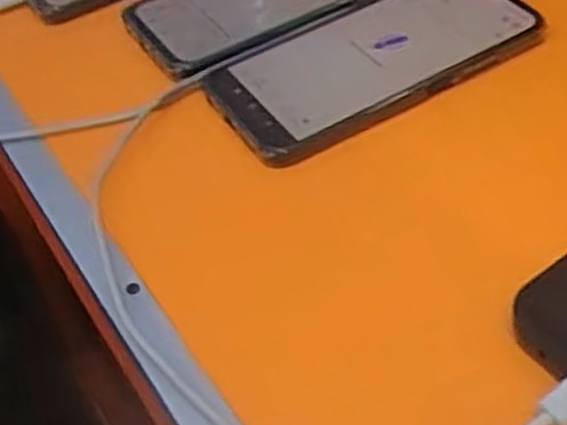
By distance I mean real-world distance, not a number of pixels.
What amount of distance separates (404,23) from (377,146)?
0.079 metres

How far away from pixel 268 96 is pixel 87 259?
4.60 inches

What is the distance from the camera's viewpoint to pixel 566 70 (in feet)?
1.464

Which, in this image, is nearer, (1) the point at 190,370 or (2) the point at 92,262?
(1) the point at 190,370

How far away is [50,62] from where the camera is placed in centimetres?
52.2

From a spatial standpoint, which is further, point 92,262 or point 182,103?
point 182,103

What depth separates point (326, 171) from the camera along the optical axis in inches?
16.02

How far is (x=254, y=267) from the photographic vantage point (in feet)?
1.458

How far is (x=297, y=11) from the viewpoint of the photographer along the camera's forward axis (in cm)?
46.2

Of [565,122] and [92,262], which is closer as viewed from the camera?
[92,262]

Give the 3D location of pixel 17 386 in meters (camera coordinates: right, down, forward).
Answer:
(-0.229, 0.150, 0.752)

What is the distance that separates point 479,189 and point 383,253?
0.194ft

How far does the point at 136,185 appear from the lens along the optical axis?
0.433 m

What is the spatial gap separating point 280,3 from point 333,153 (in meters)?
0.117

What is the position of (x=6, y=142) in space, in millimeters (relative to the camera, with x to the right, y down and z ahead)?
(-133, -34, 411)

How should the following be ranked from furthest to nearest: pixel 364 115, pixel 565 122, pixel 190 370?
pixel 565 122
pixel 364 115
pixel 190 370

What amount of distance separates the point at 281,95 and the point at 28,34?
18.8 centimetres

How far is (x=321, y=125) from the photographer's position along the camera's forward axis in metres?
0.390

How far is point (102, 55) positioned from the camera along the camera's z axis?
1.652 feet

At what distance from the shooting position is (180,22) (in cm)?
46.0

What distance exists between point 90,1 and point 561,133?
10.86 inches

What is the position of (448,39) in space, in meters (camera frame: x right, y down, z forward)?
(0.085, -0.089, 0.426)

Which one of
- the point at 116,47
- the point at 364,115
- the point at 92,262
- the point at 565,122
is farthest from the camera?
the point at 116,47
